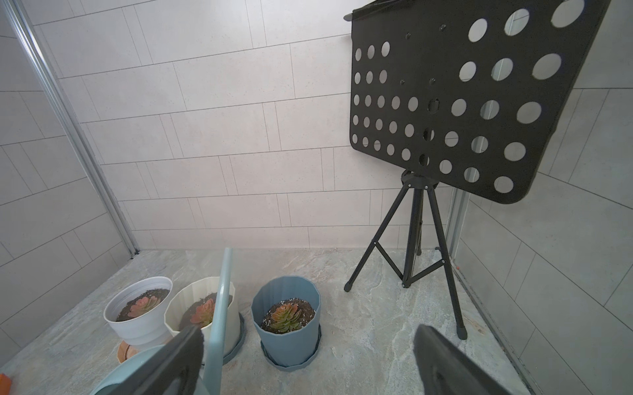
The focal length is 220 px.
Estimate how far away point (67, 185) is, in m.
0.731
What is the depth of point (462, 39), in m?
0.308
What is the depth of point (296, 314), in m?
0.460
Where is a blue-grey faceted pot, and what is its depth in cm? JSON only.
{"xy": [291, 347], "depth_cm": 40.3}
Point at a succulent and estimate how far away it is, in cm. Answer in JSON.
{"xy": [286, 314], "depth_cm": 45.5}
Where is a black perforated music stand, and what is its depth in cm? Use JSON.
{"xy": [462, 128], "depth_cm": 33.5}
